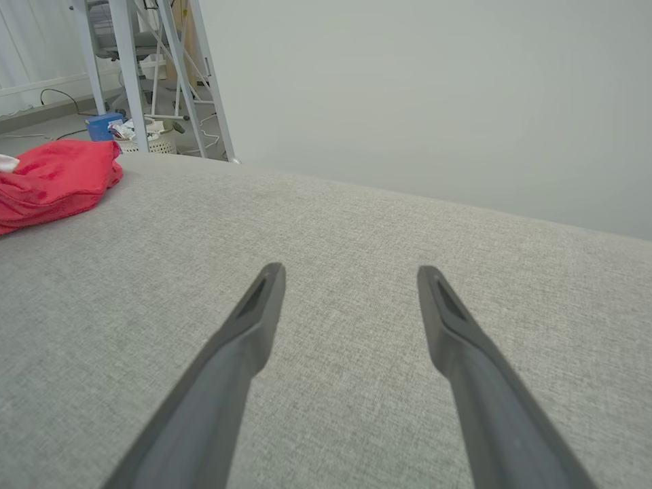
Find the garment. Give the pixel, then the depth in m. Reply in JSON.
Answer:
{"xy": [33, 180], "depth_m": 0.304}

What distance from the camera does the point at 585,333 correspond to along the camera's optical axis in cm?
17.0

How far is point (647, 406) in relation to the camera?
13.5 centimetres

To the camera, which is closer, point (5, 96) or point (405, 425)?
point (405, 425)

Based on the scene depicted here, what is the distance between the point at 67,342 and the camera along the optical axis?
0.19m

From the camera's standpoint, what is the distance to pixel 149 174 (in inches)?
16.34

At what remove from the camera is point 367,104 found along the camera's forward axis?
0.53 meters

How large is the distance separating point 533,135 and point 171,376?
0.48 metres

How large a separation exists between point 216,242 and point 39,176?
217 mm

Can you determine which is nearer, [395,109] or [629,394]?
[629,394]

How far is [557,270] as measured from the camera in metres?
0.22

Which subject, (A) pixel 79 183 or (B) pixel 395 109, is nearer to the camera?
(A) pixel 79 183

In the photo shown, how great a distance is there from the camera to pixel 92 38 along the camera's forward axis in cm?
151.4

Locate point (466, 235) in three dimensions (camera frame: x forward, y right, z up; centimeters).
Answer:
(26.0, 11.1, 0.7)

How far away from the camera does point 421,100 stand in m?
0.48

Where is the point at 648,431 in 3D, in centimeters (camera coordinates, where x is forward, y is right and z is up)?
(12.7, 13.3, -7.7)

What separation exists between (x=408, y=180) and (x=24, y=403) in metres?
0.53

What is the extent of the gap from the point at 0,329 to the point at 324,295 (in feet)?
0.67
